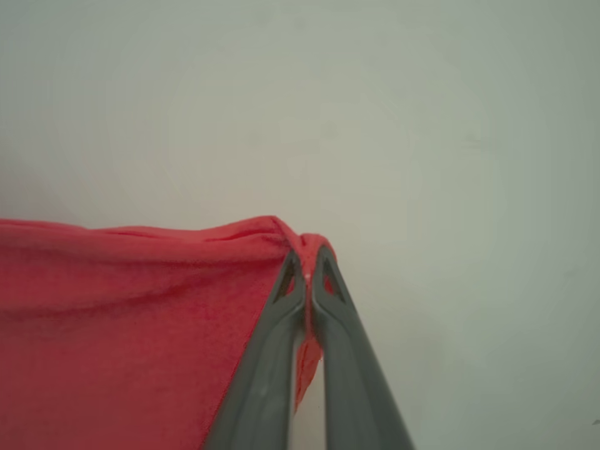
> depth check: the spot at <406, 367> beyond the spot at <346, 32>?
yes
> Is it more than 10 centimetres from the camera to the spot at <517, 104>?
yes
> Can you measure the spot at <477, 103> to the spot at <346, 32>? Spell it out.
fourteen centimetres
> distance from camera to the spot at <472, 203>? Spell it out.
twenty-nine centimetres
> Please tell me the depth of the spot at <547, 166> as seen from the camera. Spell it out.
twenty-seven centimetres
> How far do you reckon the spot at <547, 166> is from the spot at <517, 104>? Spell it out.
six centimetres
